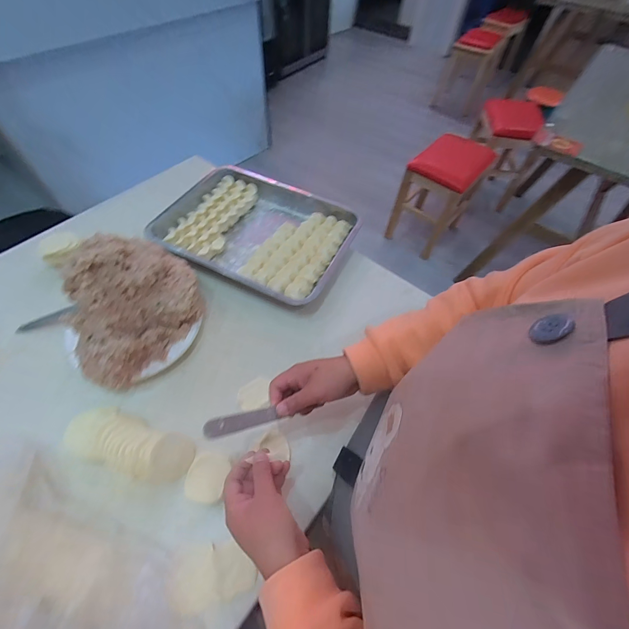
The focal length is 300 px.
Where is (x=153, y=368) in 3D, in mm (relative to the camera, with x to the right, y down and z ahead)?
(-264, 88, 490)

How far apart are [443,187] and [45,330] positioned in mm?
1603

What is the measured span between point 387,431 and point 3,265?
0.750 meters

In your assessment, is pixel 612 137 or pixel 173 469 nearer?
pixel 173 469

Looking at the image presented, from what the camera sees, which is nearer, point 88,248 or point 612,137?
point 88,248

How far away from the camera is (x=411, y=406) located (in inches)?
10.00

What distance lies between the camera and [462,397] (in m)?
0.207

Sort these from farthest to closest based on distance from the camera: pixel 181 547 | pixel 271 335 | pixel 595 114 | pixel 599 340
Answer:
pixel 595 114 → pixel 271 335 → pixel 181 547 → pixel 599 340

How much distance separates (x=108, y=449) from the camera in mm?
394

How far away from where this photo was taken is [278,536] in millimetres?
290

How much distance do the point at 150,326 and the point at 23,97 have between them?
5.499ft

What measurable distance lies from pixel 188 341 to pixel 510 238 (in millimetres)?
1317

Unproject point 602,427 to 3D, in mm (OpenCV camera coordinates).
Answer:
(141, 55, 149)

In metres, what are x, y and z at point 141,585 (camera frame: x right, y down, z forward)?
(-0.190, 0.297, 0.324)

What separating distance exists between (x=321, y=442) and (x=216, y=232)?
0.477m

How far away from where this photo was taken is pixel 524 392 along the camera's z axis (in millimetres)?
180

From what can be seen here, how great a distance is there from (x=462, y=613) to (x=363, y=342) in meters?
0.271

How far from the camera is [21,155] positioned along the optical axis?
1.495 meters

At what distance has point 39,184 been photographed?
1.600 meters

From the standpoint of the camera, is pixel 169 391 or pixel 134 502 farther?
pixel 169 391

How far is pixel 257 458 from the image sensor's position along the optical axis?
347 millimetres

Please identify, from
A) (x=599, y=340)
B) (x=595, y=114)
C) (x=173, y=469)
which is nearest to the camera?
(x=599, y=340)

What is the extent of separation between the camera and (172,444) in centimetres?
41.4
